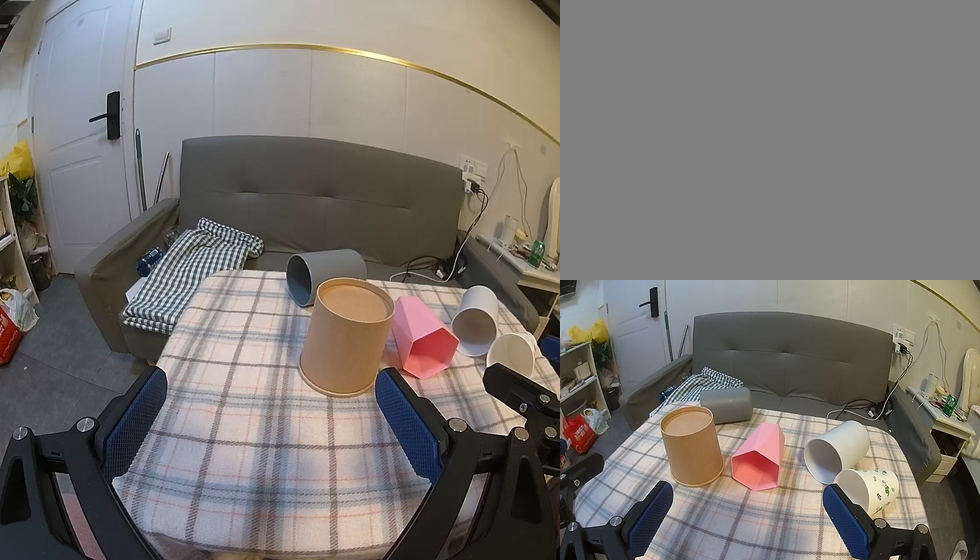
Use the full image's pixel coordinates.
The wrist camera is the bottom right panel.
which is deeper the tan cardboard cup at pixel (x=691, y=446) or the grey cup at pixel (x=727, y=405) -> grey cup
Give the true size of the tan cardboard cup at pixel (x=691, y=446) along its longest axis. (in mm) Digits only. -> 118
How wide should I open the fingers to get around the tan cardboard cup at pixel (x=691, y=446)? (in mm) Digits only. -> 73
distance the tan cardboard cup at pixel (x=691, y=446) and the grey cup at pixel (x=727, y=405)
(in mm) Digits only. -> 148
